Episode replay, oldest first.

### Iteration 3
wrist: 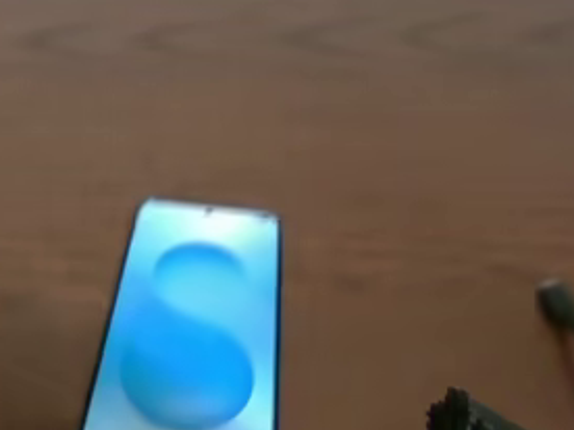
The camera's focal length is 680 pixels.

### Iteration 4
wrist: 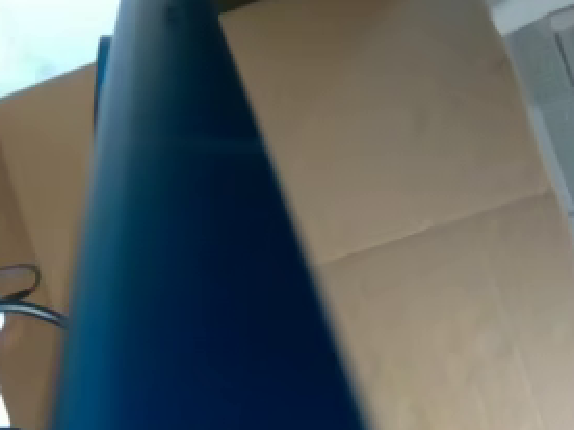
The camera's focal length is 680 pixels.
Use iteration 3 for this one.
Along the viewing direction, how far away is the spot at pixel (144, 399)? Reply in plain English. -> As far as I can tell, the spot at pixel (144, 399) is 26.2 cm from the camera.
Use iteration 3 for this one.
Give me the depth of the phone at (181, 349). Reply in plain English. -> In camera coordinates, the phone at (181, 349) has a depth of 28.3 cm.
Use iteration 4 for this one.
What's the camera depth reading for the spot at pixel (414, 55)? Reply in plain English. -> From where the picture was taken, the spot at pixel (414, 55) is about 104.8 cm away.
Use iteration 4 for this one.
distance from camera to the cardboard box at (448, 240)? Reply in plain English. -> The camera is separated from the cardboard box at (448, 240) by 106.5 cm.
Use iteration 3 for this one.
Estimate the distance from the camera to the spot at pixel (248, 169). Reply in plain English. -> The camera is separated from the spot at pixel (248, 169) by 39.4 cm.
